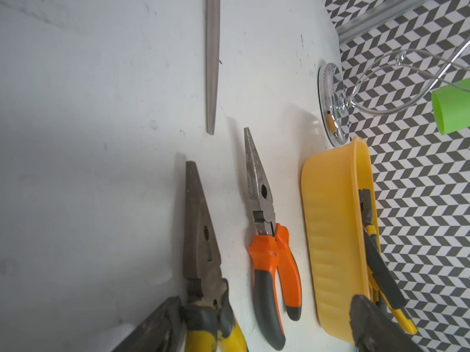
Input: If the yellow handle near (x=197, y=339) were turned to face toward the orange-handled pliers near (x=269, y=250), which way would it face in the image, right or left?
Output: right
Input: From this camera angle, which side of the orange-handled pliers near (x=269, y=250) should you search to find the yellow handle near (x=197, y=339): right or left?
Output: left
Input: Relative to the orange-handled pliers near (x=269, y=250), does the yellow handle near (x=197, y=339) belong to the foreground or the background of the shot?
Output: the foreground
